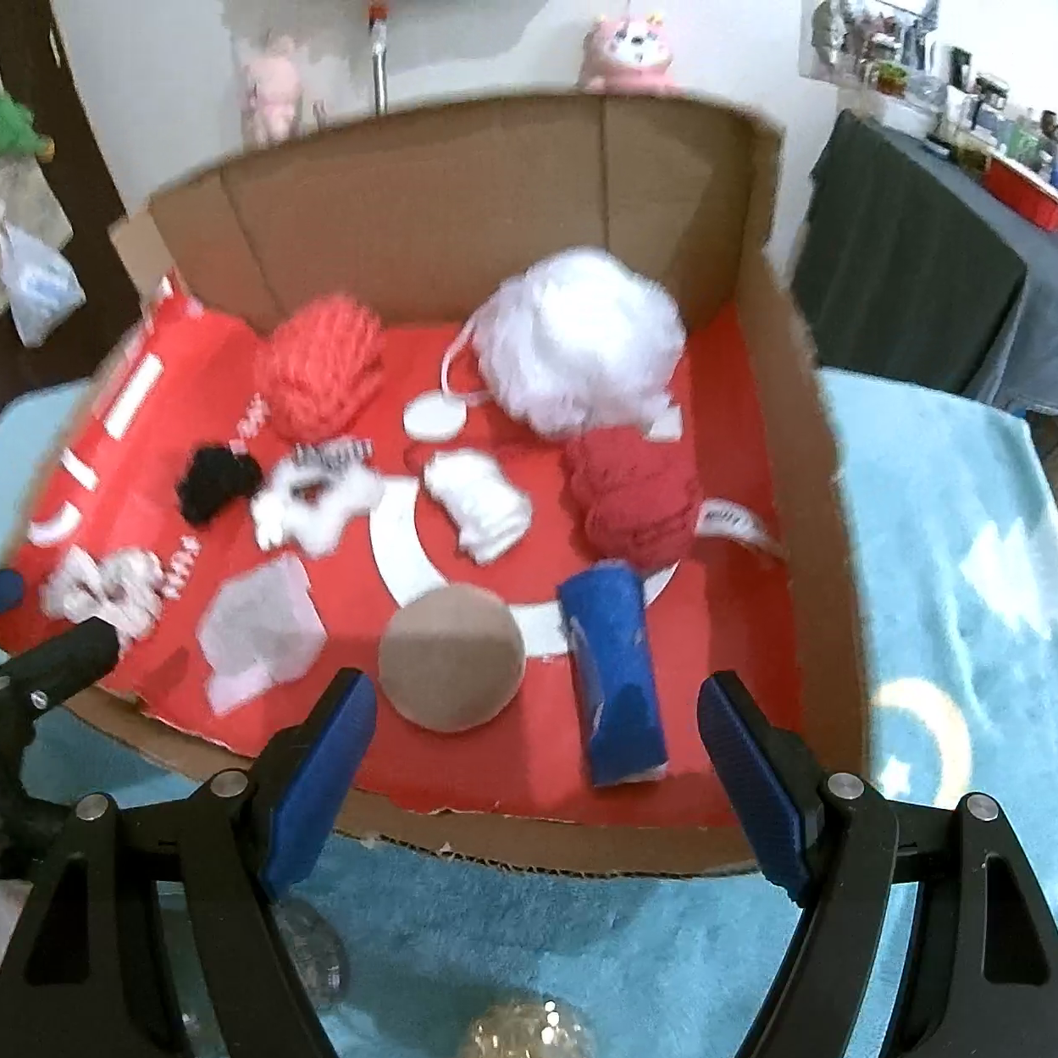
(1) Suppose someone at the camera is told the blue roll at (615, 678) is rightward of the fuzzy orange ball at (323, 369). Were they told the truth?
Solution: yes
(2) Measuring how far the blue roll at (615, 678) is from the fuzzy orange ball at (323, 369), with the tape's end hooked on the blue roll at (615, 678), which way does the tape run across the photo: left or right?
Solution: left
